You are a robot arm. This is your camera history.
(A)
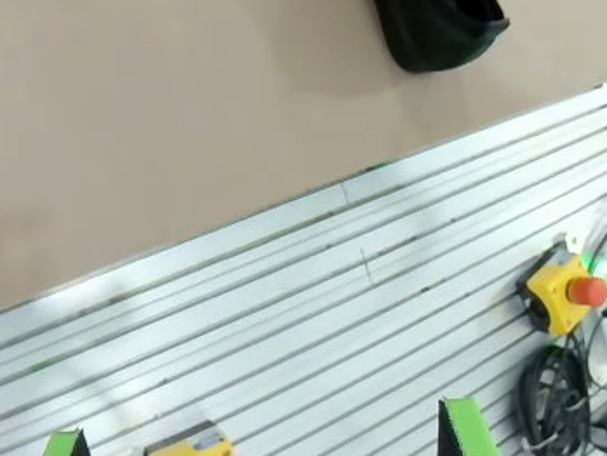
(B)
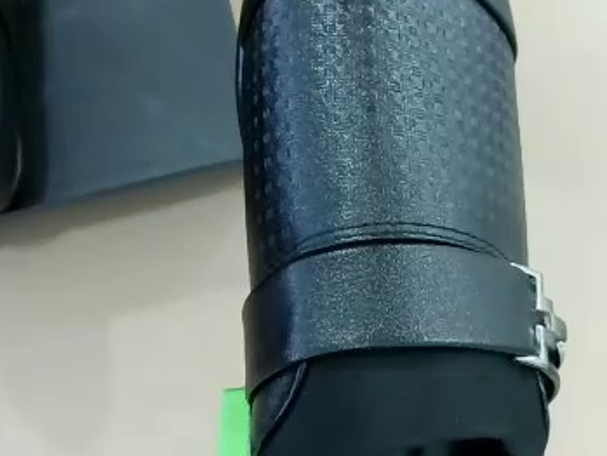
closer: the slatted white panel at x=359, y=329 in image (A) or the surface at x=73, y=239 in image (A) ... The surface at x=73, y=239 in image (A).
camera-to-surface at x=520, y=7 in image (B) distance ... 50.3 centimeters.
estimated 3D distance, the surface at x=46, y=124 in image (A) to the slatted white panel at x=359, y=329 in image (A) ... 40.3 centimeters.
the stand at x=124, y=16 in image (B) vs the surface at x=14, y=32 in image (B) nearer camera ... The surface at x=14, y=32 in image (B).
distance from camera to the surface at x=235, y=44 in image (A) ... 45.7 centimeters.
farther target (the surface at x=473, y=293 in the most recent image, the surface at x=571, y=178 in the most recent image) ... The surface at x=571, y=178 in the most recent image.
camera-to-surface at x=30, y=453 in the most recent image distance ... 37.7 centimeters.
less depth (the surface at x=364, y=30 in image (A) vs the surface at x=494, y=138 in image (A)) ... The surface at x=364, y=30 in image (A).
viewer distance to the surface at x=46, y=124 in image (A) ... 39.8 centimeters.
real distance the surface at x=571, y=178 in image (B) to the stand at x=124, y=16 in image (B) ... 34.1 centimeters.
